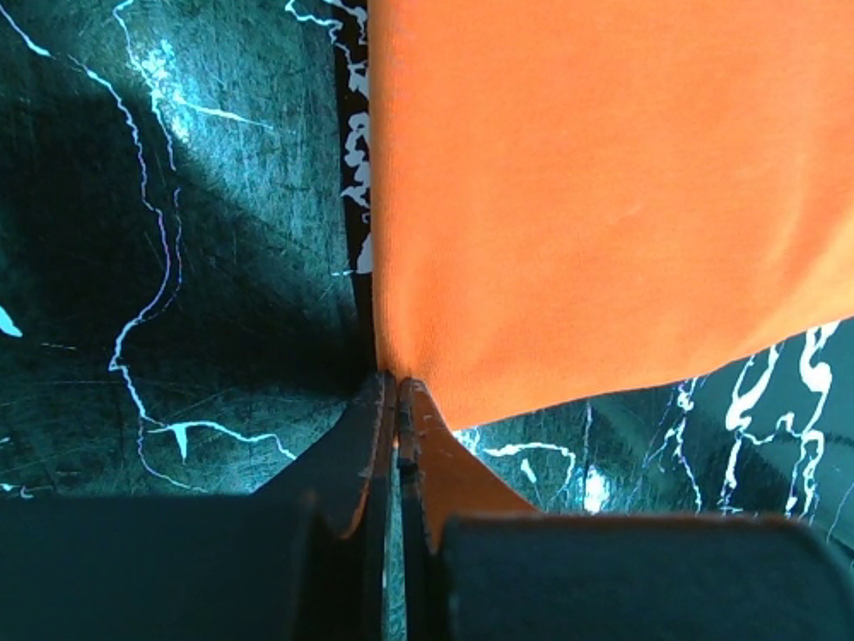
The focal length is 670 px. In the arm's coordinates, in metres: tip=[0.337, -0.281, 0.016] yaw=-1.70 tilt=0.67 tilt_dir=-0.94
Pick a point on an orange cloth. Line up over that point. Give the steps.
Orange cloth: pixel (661, 113)
Spot straight below the gripper: (398, 398)
Gap right in the image ≈ 0.068 m
Gap up in the image ≈ 0.058 m
Image right, in the arm's axes = (cos(yaw), sin(yaw)) = (cos(-1.70), sin(-1.70)) = (-0.129, -0.992)
Image up, in the arm's axes = (-sin(yaw), cos(yaw)) = (0.992, -0.129)
Move = gap right × image right + gap up × image up = 0.068 × (-0.129, -0.992) + 0.058 × (0.992, -0.129) = (0.049, -0.075) m
Target = tip + move = (0.337, -0.281) + (0.049, -0.075) = (0.386, -0.356) m
Length of the move = √(0.049² + (-0.075)²) = 0.090 m
Lined up already (within 0.02 m)? 0.090 ≥ 0.02, so no
